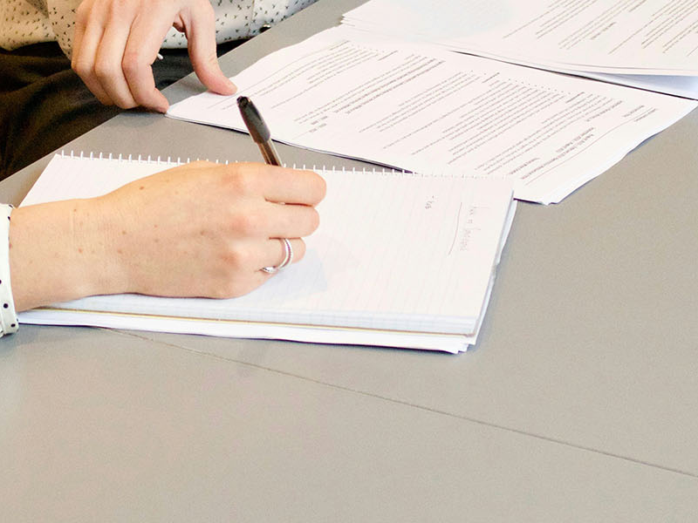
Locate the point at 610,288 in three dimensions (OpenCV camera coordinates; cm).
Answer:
(16, 2, 72)

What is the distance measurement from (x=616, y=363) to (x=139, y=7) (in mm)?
603

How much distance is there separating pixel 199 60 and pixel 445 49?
0.24 metres

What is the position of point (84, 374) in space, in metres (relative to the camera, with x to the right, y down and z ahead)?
(-0.15, 0.07, 0.64)

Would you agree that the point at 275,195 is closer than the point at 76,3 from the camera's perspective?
Yes

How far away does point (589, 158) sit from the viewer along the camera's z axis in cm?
89

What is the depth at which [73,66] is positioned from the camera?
3.35 feet

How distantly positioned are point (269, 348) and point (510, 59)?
514 mm

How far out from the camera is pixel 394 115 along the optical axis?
3.18ft

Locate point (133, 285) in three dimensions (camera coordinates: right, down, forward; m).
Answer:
(-0.14, 0.02, 0.70)

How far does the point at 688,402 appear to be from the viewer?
2.03ft

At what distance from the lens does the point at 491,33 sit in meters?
1.14

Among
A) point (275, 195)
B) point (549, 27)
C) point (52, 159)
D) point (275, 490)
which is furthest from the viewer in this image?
point (549, 27)

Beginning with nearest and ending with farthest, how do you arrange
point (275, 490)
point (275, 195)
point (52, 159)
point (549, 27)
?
point (275, 490) < point (275, 195) < point (52, 159) < point (549, 27)

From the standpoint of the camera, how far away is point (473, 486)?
1.83ft

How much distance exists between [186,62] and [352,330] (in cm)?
67

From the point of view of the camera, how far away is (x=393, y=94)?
1.01 meters

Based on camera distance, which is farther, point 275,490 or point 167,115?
point 167,115

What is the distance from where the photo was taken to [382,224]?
2.58 feet

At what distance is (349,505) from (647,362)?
0.67 ft

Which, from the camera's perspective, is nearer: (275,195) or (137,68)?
(275,195)

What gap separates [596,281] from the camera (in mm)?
729

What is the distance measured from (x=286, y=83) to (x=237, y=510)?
22.7 inches
